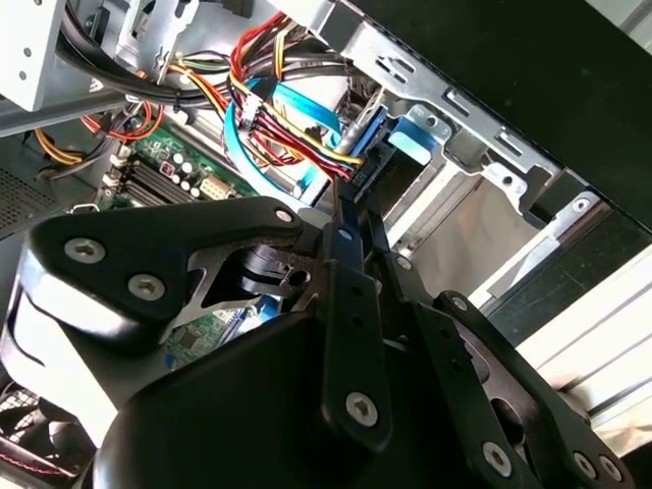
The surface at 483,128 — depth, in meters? 0.131 m
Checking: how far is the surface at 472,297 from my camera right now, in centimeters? 16.2 cm
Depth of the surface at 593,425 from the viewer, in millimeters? 394 mm
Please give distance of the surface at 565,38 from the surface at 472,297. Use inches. 3.7 in
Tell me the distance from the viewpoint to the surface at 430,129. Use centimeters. 14.4 cm
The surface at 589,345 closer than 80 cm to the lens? Yes
